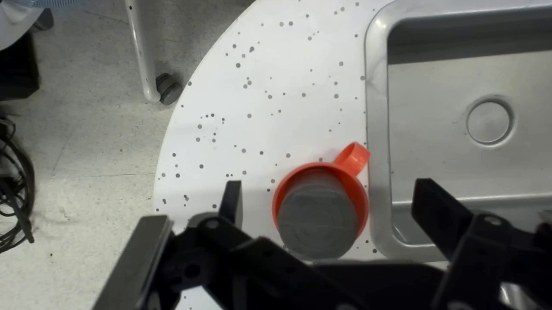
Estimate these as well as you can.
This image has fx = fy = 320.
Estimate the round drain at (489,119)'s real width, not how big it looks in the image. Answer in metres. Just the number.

0.038

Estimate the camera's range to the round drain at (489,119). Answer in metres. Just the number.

0.279

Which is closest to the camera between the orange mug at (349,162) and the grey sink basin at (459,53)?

orange mug

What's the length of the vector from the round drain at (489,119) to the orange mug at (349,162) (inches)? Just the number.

6.8

